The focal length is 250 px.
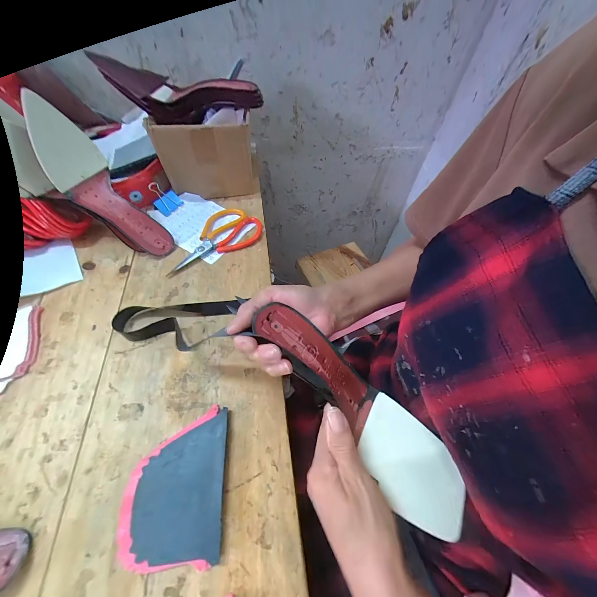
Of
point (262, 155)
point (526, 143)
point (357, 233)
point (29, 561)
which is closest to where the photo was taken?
point (526, 143)

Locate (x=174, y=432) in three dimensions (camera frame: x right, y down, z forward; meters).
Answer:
(-0.150, 0.161, 0.308)

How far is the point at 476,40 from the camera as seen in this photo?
55.5 cm

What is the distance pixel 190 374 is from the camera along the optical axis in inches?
13.64

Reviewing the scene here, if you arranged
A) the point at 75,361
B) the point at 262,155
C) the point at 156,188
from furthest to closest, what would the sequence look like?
the point at 262,155, the point at 156,188, the point at 75,361

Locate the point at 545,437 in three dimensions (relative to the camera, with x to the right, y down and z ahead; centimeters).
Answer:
(13.6, 7.6, 14.1)

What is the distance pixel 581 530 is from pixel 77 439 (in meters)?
0.43

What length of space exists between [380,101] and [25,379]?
0.90 m

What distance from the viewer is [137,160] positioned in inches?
21.86

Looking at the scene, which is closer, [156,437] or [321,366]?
[321,366]

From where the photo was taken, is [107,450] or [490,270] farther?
[107,450]

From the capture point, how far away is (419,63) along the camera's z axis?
59.6cm

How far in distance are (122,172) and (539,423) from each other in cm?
75.7

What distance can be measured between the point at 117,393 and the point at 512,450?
0.41 metres

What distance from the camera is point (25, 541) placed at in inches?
9.80

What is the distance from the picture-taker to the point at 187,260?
1.481 ft

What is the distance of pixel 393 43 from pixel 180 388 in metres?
0.79

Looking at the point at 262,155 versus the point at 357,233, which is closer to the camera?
the point at 262,155

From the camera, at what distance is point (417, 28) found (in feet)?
1.75

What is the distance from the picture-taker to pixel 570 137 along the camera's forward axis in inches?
5.85

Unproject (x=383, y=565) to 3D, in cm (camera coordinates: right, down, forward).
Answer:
(5.6, 17.6, 16.8)

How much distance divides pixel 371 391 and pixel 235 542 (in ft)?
0.67

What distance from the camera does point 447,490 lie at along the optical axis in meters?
0.22
